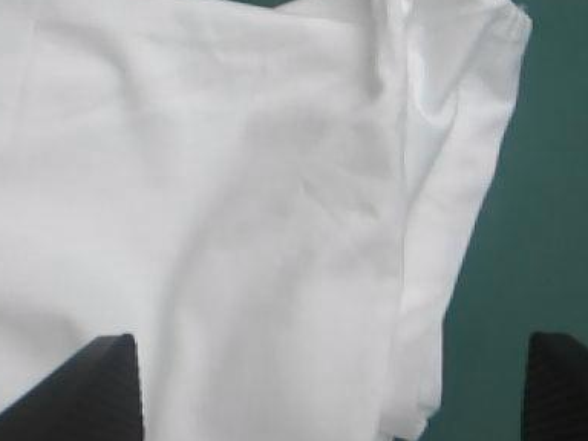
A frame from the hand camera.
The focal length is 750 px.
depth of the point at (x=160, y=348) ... 26.0cm.
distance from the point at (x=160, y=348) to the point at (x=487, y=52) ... 15.6cm.
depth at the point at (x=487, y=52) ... 27.2cm.
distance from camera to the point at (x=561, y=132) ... 27.9cm.
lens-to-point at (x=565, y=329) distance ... 27.6cm.
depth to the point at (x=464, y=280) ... 27.9cm.
